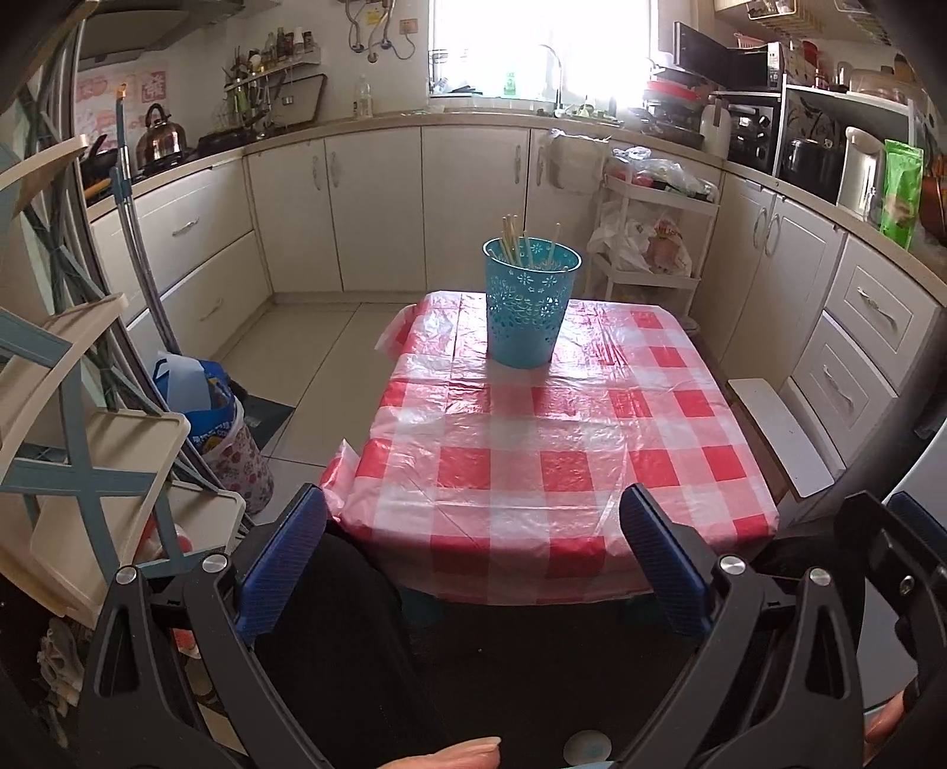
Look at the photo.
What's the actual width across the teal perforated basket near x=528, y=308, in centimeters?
11.4

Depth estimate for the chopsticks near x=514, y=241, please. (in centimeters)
50.6

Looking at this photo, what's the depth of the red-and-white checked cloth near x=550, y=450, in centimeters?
42.7

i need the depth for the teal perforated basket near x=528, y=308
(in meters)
0.477

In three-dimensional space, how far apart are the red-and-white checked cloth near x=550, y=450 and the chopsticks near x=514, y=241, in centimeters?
30.2

